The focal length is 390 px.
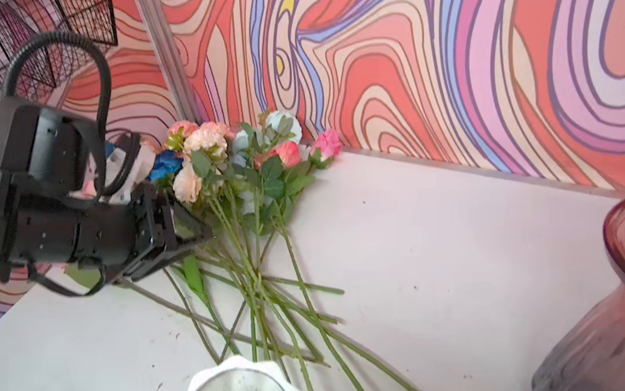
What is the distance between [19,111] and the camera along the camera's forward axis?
254mm

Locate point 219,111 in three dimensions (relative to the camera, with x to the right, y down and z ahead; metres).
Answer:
(-0.219, -0.179, 0.873)

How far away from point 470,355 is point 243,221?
346mm

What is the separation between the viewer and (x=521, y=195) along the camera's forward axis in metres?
0.592

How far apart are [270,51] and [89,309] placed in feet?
1.698

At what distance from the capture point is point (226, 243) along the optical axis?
59.3 cm

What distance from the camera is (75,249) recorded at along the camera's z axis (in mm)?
308

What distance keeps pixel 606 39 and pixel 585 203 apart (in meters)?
0.187

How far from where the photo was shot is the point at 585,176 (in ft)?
1.999

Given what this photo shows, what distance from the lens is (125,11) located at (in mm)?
717

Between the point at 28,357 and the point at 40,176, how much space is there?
1.220 ft

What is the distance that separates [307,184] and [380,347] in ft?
0.816

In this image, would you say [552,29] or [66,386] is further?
[552,29]

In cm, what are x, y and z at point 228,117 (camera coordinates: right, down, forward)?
(-19.9, -16.7, 87.4)

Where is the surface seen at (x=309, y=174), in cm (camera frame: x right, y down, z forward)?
(-1.2, -3.0, 64.3)

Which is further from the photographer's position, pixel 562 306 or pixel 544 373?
pixel 562 306

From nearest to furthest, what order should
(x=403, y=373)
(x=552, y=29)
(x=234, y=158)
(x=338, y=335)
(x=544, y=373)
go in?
(x=544, y=373)
(x=403, y=373)
(x=338, y=335)
(x=552, y=29)
(x=234, y=158)

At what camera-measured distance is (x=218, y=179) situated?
59.0 cm

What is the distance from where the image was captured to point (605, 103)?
55.1 centimetres

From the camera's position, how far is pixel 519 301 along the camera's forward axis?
0.476 m

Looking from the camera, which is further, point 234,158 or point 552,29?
point 234,158

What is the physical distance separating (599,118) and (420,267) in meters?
0.286

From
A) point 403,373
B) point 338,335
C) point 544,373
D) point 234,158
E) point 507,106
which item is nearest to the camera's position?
point 544,373
